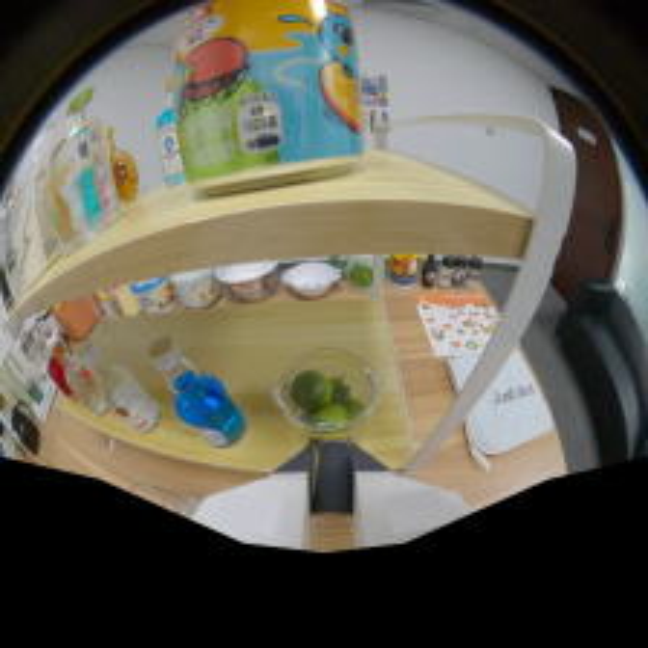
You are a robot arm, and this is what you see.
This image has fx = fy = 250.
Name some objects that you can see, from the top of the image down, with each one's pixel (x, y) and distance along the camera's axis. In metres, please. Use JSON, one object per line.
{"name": "colorful tin can", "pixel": [403, 267], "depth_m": 0.530}
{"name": "small dark bottle", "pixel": [429, 273], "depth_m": 0.545}
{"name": "small dark bottle", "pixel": [472, 273], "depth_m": 0.534}
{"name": "small dark bottle", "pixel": [444, 273], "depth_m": 0.540}
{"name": "white bowl", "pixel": [308, 279], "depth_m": 0.579}
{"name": "small dark bottle", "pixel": [458, 279], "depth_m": 0.548}
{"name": "white bowl", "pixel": [250, 282], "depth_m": 0.496}
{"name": "blue liquid bottle", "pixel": [201, 400], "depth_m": 0.140}
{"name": "white drawstring pouch", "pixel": [513, 412], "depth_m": 0.296}

